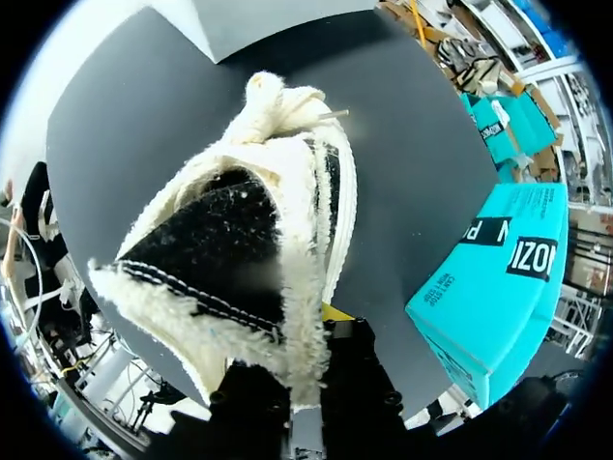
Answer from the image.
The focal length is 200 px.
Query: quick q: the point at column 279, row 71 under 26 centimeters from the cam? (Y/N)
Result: Y
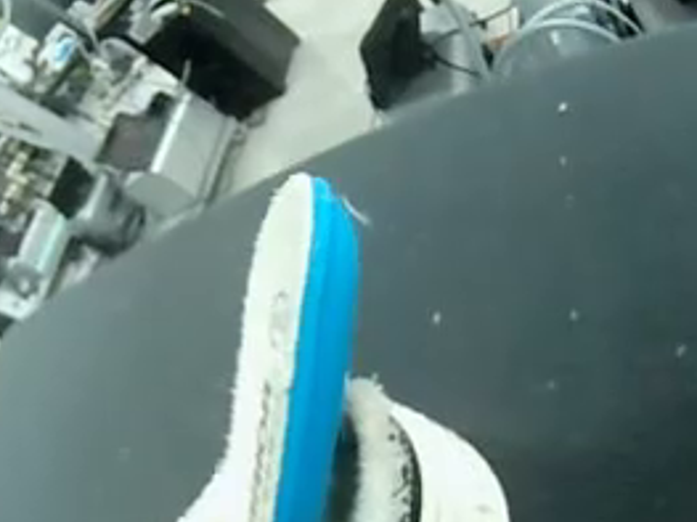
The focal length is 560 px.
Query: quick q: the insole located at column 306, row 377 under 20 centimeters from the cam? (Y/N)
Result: Y
